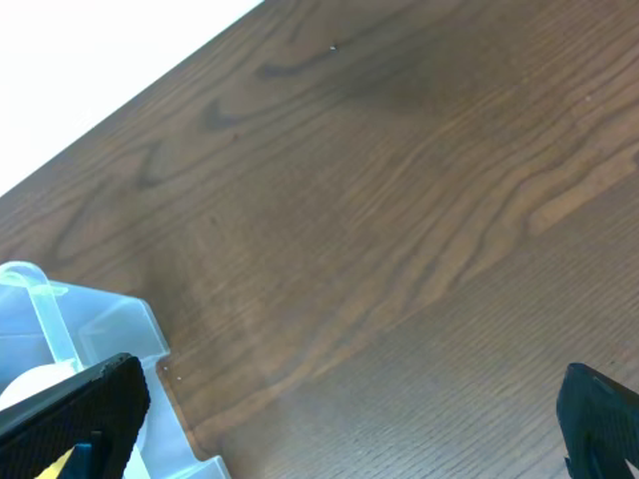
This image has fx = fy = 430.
Estimate how far from the lens the point at [412, 445] is. Answer in metres. A rough figure will do. Digits only.
Answer:
0.35
Quick one: the point at [586, 409] or the point at [88, 273], which is farther out from the camera?
Answer:
point at [88, 273]
Let me check the distance from the point at [191, 178] to the point at [302, 172]. Answer in metres. A rough figure will do. Digits only.
Answer:
0.12
Estimate how far from the lens the point at [191, 178] is. Answer in metres. A rough figure will do. Digits only.
Answer:
0.44
Q: distance between the point at [412, 445] and the point at [610, 363]? Answer in metres. A rough figure will do. Digits only.
Answer:
0.17
please estimate depth for the point at [302, 172]
Answer in metres. A rough figure will do. Digits only.
Answer:
0.41
If you measured straight from the point at [586, 409] to the point at [88, 273] with a ruler, what would you get? Answer in metres. A rough figure will do. Digits only.
Answer:
0.47
